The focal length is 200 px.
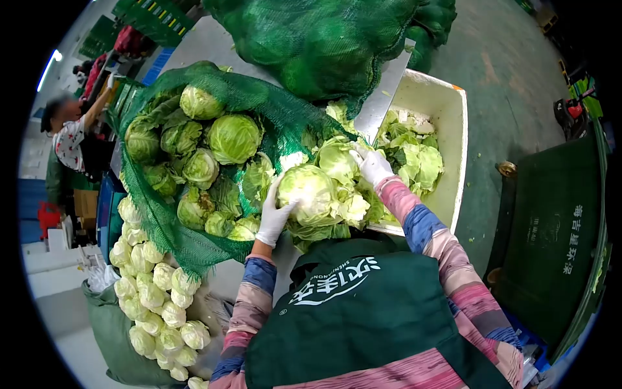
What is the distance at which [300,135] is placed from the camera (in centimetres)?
57.4

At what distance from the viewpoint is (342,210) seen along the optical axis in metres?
0.531

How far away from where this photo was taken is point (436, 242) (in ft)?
0.952

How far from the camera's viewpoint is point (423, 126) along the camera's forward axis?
0.948m

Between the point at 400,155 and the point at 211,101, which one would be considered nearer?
the point at 211,101

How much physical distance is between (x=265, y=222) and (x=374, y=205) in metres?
0.383

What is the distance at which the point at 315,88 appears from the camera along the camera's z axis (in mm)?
470

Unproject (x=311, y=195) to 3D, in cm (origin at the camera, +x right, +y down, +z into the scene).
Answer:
(-1.7, -0.5, 44.7)

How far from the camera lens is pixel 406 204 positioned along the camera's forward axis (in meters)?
0.368

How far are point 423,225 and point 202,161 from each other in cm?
59.6

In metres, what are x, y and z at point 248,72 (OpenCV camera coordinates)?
(-0.287, -0.507, 0.650)

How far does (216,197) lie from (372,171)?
1.672 ft

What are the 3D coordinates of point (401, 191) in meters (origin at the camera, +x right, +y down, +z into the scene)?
(0.170, -0.013, 0.389)

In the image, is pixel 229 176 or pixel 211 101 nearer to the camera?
pixel 211 101

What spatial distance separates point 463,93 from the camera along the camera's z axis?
0.597 meters

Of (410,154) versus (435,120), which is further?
(435,120)

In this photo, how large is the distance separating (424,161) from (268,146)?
1.984 feet

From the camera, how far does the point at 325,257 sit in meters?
0.442

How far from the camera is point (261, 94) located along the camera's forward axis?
43.0 cm

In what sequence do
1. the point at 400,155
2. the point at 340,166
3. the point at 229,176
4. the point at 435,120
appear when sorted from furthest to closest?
the point at 435,120 > the point at 400,155 > the point at 229,176 > the point at 340,166

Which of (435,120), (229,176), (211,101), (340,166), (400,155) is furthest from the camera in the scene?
(435,120)

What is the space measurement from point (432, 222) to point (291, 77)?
48.3 centimetres

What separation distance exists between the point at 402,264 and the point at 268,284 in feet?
0.941
